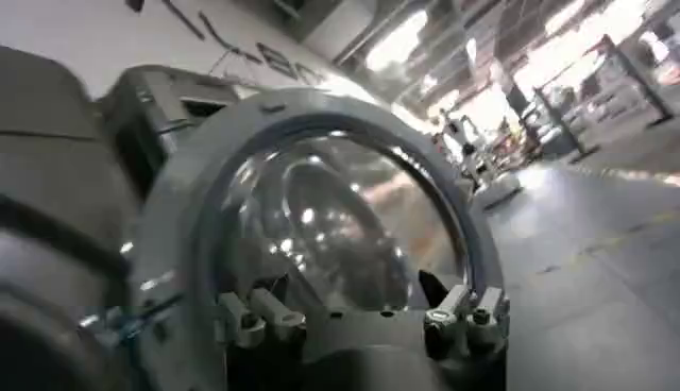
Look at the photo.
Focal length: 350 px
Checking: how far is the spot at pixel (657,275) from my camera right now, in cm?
Looks like 112.4 cm.
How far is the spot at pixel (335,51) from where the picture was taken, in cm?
The depth is 598.5 cm.
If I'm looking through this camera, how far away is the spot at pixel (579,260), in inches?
61.5 in or so.
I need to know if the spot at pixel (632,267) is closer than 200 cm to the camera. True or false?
True.
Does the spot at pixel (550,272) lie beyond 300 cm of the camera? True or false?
False.
